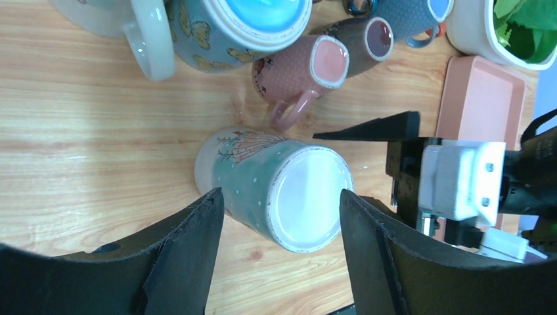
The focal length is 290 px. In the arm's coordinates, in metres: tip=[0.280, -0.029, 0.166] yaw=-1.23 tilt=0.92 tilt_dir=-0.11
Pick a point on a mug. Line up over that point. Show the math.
Mug: at (283, 176)
Spot straight below the gripper: (247, 180)
Offset right in the image ≈ 0.013 m
Offset up in the image ≈ 0.005 m
Image right, in the arm's axes = (cos(yaw), sin(yaw)) = (cos(-1.23), sin(-1.23)) = (0.334, -0.942)
Image up, in the arm's axes = (-sin(yaw), cos(yaw)) = (0.942, 0.334)
Move = offset right × image right + offset up × image up = 0.013 × (0.334, -0.942) + 0.005 × (0.942, 0.334) = (0.009, -0.011) m
New position = tip + move = (0.280, -0.029) + (0.009, -0.011) = (0.289, -0.040) m
Distance to move = √(0.009² + (-0.011)²) = 0.014 m
Lined up before moving (within 0.02 m)? 0.014 < 0.02, so yes
